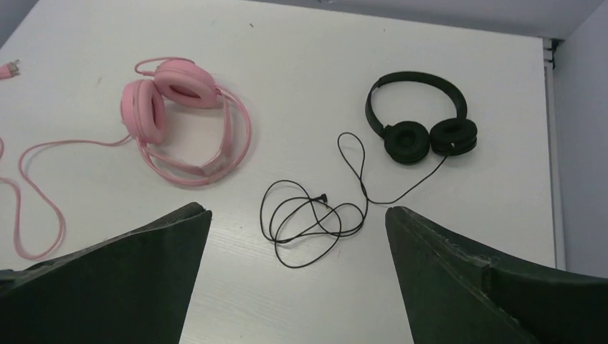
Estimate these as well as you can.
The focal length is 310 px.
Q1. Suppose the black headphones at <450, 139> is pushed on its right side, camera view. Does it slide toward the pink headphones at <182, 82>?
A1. yes

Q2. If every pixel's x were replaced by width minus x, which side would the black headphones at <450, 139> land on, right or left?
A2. left

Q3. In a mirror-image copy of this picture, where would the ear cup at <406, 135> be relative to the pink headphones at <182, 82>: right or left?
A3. left

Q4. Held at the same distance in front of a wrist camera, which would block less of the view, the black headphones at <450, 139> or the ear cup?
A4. the ear cup

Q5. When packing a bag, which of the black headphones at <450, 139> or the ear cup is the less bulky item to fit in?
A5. the ear cup

